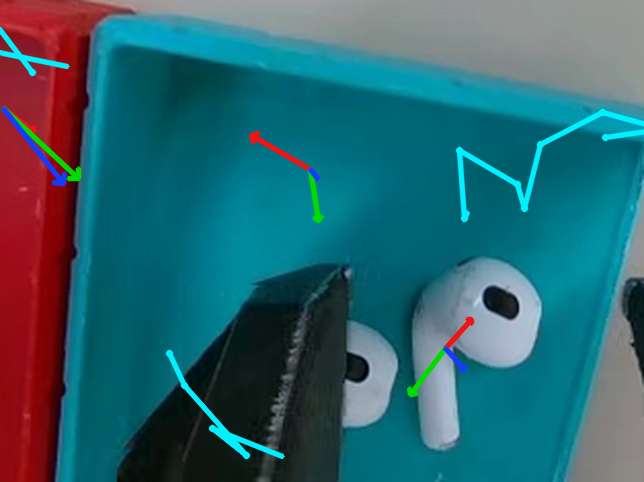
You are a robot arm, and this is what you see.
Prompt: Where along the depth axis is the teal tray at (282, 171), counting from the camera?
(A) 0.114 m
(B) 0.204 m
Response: A

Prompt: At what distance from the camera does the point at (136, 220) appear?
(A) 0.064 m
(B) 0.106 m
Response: B

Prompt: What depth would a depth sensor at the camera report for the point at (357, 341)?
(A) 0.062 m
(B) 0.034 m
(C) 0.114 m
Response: C

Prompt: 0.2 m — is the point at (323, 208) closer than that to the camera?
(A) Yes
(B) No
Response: A

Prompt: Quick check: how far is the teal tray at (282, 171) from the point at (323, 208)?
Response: 0.008 m

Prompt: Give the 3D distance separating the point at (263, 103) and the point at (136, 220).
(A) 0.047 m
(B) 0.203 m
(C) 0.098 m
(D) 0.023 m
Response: D

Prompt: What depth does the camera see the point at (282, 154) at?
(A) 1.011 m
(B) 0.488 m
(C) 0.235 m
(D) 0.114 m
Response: D

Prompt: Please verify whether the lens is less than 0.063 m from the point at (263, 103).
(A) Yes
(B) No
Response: B

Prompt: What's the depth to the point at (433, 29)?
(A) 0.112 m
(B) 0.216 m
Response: A

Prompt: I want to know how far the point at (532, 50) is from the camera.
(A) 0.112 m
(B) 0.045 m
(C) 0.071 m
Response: A

